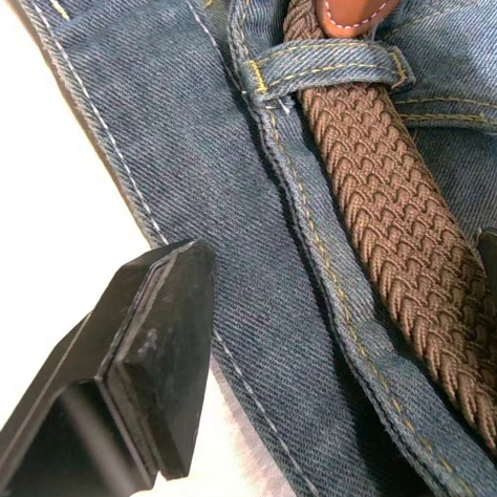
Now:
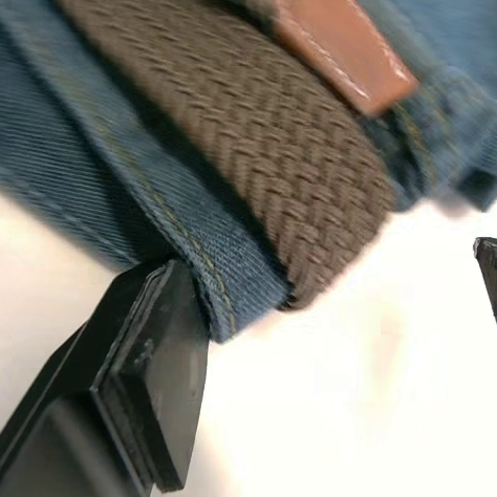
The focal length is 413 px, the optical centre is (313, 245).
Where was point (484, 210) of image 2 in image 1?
out of view
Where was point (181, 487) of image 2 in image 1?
on the gripper
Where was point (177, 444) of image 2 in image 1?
on the gripper
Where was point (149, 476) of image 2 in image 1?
on the gripper
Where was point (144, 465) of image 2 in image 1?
on the gripper
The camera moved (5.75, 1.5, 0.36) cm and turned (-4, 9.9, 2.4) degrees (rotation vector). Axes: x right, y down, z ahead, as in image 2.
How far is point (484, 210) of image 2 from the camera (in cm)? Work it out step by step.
In image 1: out of view, so can't triangulate
Depth ≈ 13.8 cm
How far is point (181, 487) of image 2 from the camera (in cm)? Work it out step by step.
In image 1: it moves with the camera, so can't triangulate
Depth ≈ 6.8 cm
